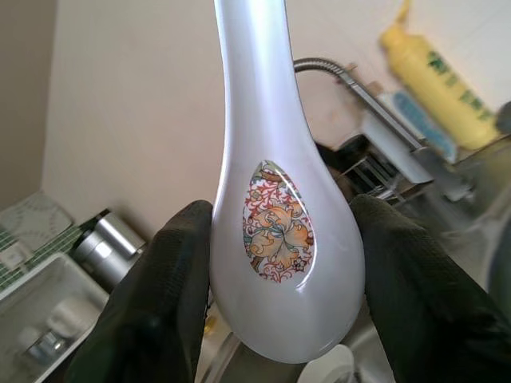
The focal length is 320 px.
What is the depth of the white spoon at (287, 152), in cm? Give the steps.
True span ≈ 9.6 cm
Edges: (287, 25), (287, 361)
Span in pixels = 361 - 25 = 336 px
Depth = focal length × true span / span in pixels = 320 × 9.6 / 336 = 9.1 cm
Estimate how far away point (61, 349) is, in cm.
72.7
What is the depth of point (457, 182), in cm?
34.7
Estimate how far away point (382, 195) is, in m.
0.478
